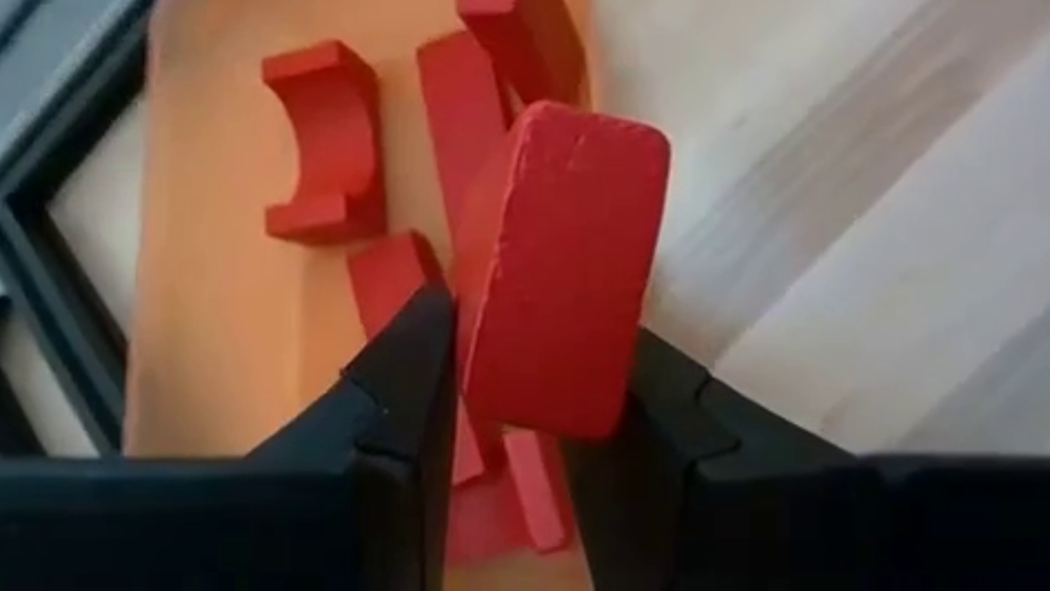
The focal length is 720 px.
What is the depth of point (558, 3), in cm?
18.2
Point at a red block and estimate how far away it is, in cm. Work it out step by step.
Position in the image: (556, 238)
Edge pixels: (517, 426), (582, 113)
Size in the image = √((582 - 517)² + (426 - 113)²) = 320 px
Real size ≈ 3.1 cm
Distance = focal length × real size / size in the image = 720 × 3.1 / 320 = 7.0 cm
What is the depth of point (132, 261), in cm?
27.3
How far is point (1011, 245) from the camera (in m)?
0.18
